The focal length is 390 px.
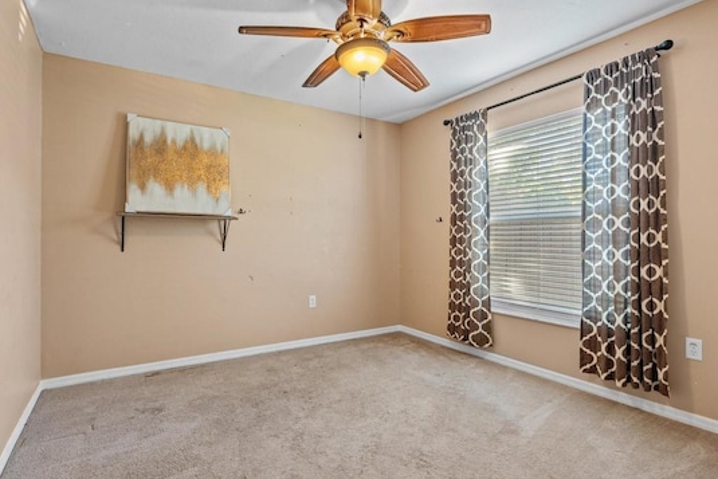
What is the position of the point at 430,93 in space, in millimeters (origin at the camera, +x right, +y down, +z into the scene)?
(673, -1394, 3721)

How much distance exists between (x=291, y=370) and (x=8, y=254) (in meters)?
2.02

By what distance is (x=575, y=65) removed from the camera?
2930mm

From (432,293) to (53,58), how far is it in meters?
3.85

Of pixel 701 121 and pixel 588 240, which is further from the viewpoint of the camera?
pixel 588 240

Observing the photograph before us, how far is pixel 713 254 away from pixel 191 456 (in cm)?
303

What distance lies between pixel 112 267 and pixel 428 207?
3027 millimetres

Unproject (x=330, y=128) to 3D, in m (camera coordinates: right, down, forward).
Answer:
(-0.31, -1.20, 4.17)

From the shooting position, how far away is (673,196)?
241 cm

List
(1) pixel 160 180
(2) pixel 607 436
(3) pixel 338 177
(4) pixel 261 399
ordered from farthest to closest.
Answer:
(3) pixel 338 177 > (1) pixel 160 180 > (4) pixel 261 399 > (2) pixel 607 436

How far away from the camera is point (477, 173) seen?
11.7 feet

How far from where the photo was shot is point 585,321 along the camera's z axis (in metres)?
2.75

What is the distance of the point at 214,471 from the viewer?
5.85 ft

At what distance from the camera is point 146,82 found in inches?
125

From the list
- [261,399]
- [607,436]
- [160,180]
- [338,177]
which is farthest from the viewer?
[338,177]

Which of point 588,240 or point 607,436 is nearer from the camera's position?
point 607,436

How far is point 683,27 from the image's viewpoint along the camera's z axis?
2383 millimetres

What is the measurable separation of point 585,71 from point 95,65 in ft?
12.1

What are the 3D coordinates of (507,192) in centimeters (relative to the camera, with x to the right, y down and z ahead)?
(130, -41, 343)

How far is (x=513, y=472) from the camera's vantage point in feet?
5.94

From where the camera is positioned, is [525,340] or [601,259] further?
[525,340]

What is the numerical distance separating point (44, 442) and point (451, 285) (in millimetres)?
3231

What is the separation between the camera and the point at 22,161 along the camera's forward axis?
221 cm
